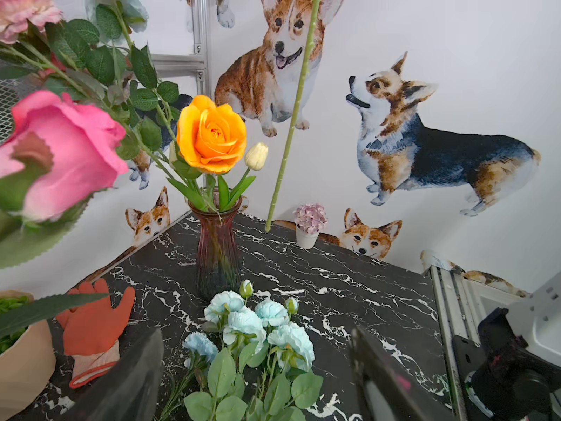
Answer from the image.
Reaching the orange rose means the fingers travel 4.7 centimeters left, 4.4 centimeters up and 19.0 centimeters forward.
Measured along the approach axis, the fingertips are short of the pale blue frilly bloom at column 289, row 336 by 18.3 centimeters.
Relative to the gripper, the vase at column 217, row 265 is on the left.
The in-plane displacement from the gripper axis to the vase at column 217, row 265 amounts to 7.8 centimeters left and 21.1 centimeters down.
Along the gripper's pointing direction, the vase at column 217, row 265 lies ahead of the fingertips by 29.2 centimeters.
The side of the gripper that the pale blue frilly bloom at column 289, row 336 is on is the right.
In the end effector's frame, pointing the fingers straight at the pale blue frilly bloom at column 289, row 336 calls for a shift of 5.0 centimeters right and 25.5 centimeters down.
